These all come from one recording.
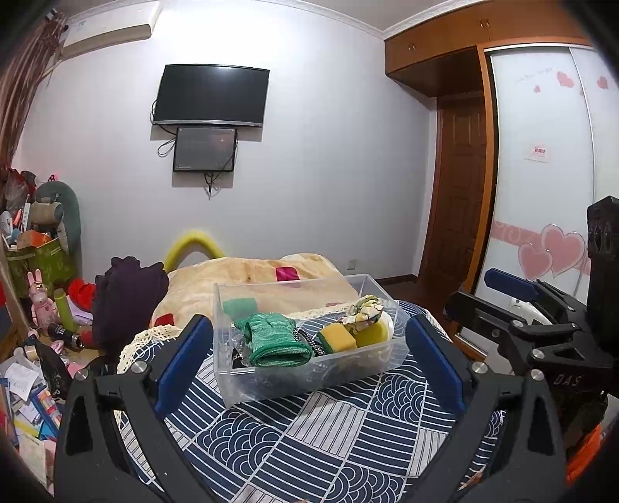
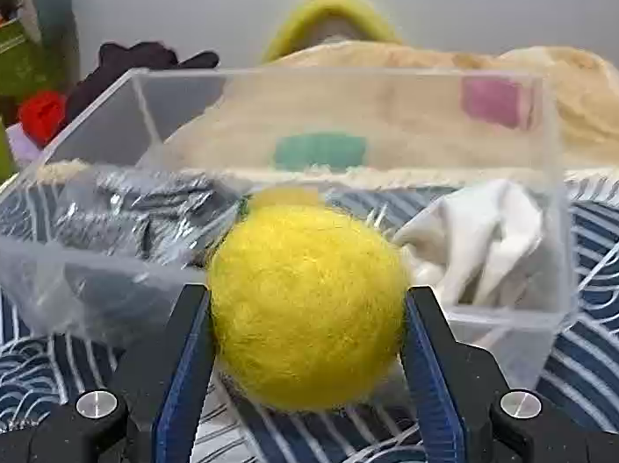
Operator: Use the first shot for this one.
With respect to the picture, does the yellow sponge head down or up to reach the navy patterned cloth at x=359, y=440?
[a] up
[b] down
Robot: b
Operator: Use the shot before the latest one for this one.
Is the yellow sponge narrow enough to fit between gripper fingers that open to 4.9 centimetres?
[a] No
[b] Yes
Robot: b
